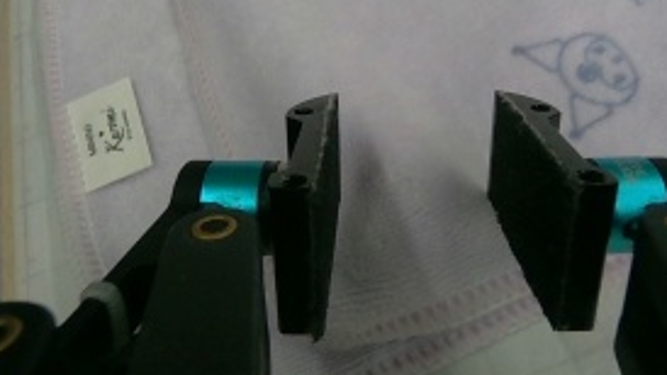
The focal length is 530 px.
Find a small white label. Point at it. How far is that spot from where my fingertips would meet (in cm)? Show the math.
Where the fingertips would meet: pixel (403, 149), depth: about 11.2 cm
Small white label: pixel (113, 132), depth: about 17.3 cm
Ahead = object depth - fingertip depth = 17.3 - 11.2 = 6.1 cm
Right of the fingertips: about -9.0 cm
Down from the fingertips: about -0.2 cm
Straight-line distance = sqrt(ahead^2 + right^2 + down^2) = sqrt(6.1^2 + (-9.0)^2 + (-0.2)^2) = 10.9 cm
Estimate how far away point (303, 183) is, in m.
0.077
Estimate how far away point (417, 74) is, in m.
0.167
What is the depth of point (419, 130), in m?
0.157
